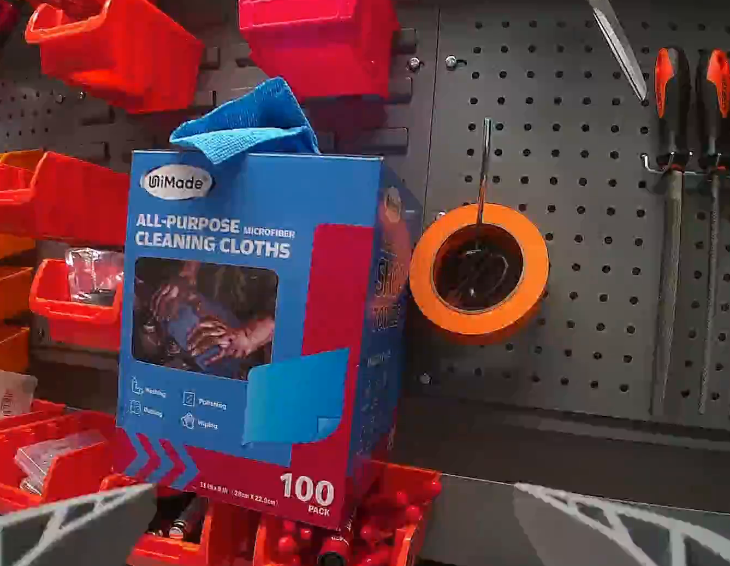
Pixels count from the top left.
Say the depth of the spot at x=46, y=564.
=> Around 67 mm.
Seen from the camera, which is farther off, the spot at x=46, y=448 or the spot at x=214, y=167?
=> The spot at x=46, y=448.
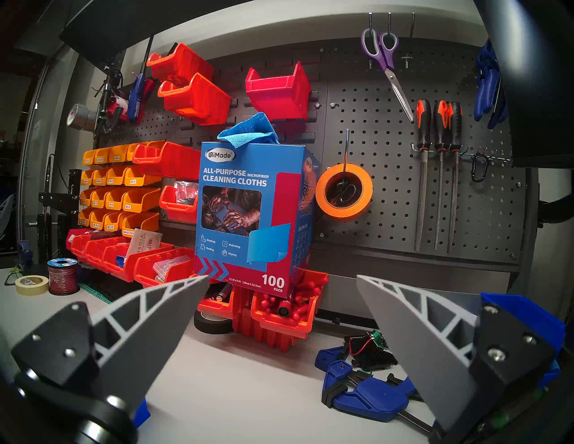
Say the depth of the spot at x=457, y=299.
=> Around 385 mm.
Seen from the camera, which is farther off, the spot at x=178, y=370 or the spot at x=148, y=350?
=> The spot at x=178, y=370.
